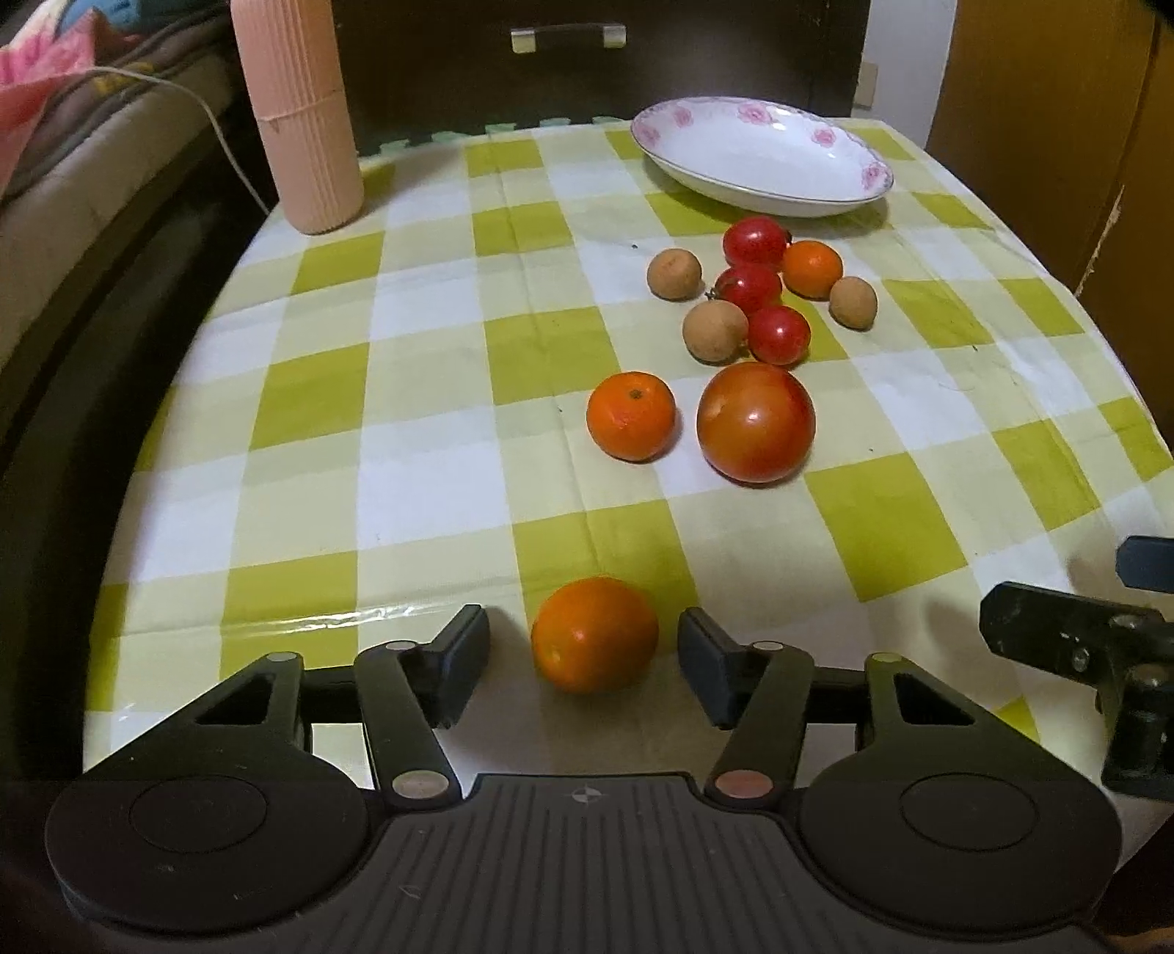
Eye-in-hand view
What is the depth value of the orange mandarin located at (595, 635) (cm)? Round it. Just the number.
14
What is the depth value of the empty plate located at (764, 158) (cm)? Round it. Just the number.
34
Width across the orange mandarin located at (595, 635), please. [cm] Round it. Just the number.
4
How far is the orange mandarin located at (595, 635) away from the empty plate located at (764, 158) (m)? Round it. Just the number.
0.37
